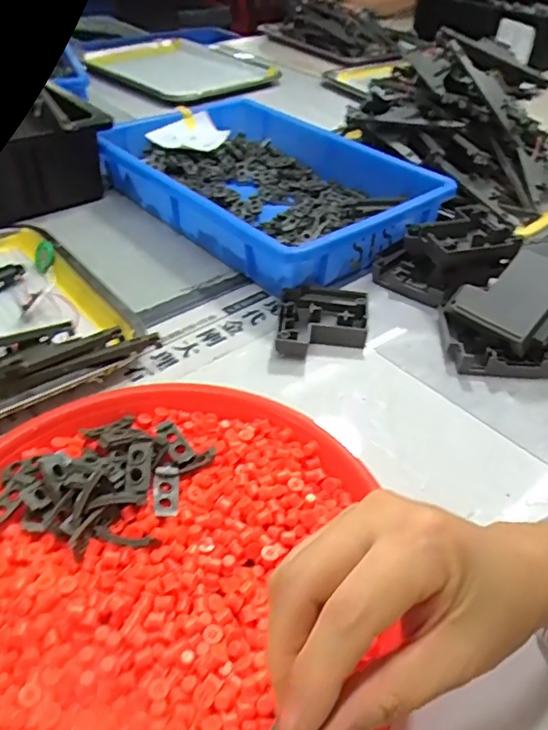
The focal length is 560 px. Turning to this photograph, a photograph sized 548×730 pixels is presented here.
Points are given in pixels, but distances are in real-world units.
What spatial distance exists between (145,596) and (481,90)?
24.91 inches

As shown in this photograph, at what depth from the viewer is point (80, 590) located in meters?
0.277

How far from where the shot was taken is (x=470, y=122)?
25.19 inches

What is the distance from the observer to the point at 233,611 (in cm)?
28.2

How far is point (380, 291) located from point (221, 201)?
22.1 cm

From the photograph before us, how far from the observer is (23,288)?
50.5 centimetres

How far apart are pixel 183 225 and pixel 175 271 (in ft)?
0.204

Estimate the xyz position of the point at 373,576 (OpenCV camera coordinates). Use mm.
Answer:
(32, 67, 179)

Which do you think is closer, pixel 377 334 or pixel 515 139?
pixel 377 334

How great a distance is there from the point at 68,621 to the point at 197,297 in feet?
1.052

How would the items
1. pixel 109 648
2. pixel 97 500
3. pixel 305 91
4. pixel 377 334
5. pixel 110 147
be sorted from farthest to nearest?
1. pixel 305 91
2. pixel 110 147
3. pixel 377 334
4. pixel 97 500
5. pixel 109 648

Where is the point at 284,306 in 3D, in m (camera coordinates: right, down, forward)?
(0.009, -0.051, 0.483)

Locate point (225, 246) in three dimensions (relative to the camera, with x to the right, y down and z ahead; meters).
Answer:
(-0.048, -0.115, 0.549)

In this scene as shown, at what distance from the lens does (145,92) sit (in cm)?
94.5

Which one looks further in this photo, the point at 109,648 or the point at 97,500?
the point at 97,500

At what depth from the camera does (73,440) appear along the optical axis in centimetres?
35.5

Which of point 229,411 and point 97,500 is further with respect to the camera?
point 229,411

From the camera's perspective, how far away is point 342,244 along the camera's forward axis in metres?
0.503

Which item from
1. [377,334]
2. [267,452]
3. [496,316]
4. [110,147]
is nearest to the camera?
[267,452]

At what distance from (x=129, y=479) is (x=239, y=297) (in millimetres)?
247

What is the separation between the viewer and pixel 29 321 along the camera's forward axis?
477 mm

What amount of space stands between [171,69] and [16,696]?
1.235 metres

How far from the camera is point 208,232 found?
21.99 inches
